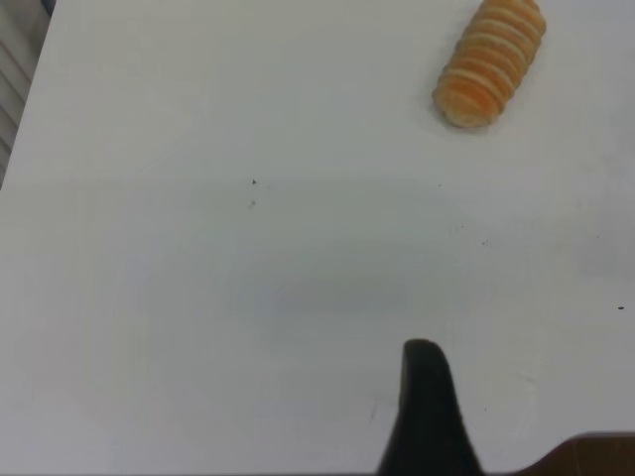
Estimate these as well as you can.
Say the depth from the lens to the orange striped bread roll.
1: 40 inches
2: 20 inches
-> 2
